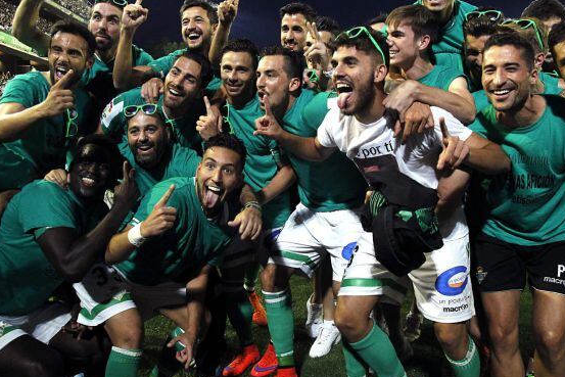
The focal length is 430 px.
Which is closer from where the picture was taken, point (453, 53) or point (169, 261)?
point (169, 261)

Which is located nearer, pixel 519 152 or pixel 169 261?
pixel 519 152

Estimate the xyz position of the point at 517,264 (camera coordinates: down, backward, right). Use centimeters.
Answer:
(48, -267, 150)

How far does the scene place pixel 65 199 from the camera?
108 inches

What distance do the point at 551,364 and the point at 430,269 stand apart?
35.1 inches

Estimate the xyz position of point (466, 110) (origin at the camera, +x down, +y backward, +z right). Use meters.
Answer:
(-0.46, -2.43, 1.09)

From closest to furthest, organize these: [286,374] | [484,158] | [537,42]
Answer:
[484,158]
[537,42]
[286,374]

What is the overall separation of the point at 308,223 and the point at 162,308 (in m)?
1.27

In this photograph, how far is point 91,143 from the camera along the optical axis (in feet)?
9.52

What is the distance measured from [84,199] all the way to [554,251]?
9.94 feet

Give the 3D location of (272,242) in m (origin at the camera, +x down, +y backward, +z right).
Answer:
(0.46, -3.68, -0.08)

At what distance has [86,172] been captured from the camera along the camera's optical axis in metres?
2.88

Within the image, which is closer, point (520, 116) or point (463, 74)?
point (520, 116)

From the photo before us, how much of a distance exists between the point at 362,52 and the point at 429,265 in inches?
54.8

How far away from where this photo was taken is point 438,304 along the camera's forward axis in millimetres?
2610

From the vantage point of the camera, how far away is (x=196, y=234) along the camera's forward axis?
3.08 metres

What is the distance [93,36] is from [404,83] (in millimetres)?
2962

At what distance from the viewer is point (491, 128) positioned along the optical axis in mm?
2593

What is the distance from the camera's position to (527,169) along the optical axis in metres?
2.47

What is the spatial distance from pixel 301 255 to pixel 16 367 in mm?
1973

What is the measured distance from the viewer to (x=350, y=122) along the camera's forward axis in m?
2.80

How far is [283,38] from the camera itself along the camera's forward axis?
488 centimetres

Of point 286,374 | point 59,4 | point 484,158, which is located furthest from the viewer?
point 59,4
